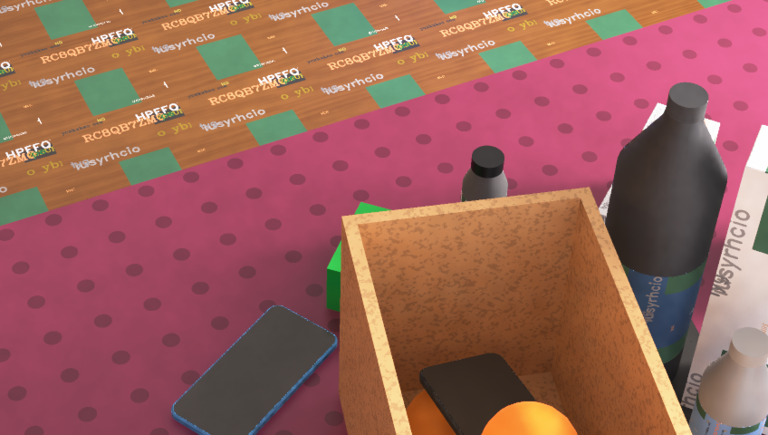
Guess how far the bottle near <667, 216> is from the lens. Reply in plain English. Looks like 1.20 meters.
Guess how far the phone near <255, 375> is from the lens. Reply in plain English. Looks like 1.35 meters.
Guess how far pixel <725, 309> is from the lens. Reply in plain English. Looks like 1.25 meters.
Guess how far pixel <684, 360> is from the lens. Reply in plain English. Looks like 1.39 meters.
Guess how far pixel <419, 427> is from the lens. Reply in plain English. Looks like 1.24 meters.
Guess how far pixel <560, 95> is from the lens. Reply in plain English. Looks like 1.64 meters.
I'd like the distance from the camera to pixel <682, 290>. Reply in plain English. I'd estimate 1.26 meters.
